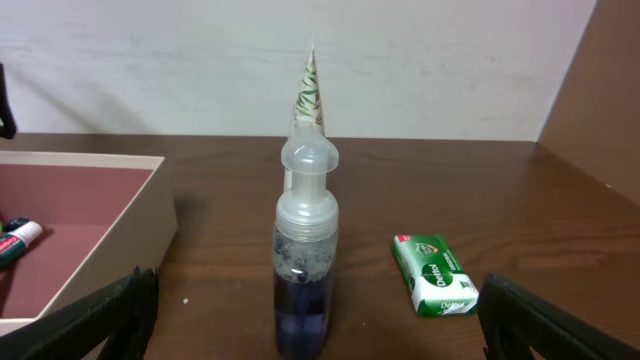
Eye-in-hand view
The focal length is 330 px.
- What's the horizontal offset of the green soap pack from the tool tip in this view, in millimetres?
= right by 109
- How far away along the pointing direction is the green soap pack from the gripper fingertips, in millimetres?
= 144
